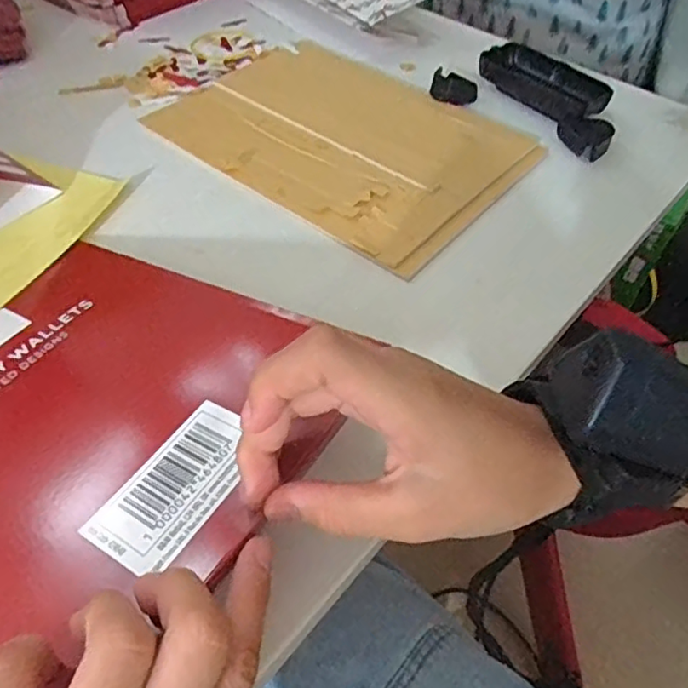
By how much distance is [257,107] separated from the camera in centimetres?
47.4

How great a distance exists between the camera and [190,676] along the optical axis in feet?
0.507

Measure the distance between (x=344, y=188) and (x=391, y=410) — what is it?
0.264m

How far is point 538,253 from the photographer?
1.281 ft

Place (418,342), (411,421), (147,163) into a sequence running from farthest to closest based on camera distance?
(147,163) → (418,342) → (411,421)

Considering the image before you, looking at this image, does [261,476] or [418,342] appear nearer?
[261,476]

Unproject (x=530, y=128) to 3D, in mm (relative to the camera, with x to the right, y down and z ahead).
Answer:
(154, -178, 489)

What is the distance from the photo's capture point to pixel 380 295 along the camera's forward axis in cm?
35.6

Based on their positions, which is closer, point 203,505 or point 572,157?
point 203,505

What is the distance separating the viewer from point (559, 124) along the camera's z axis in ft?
1.557

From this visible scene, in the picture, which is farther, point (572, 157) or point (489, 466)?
point (572, 157)

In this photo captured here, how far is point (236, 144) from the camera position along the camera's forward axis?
1.454 ft

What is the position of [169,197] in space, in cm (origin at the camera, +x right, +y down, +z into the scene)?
(-11.6, -9.8, 39.6)

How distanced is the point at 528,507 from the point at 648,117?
1.418ft

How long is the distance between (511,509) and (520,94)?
0.418m

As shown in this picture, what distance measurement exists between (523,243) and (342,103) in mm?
197

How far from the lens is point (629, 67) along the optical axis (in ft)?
3.999

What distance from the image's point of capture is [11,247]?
35.9 cm

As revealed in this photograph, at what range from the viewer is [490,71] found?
1.679 ft

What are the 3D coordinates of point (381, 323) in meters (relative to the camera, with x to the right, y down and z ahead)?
(0.021, -0.012, 0.344)

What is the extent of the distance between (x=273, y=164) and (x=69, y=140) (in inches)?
6.10

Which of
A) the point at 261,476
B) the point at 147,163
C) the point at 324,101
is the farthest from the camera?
the point at 324,101

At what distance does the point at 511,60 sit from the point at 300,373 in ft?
1.462
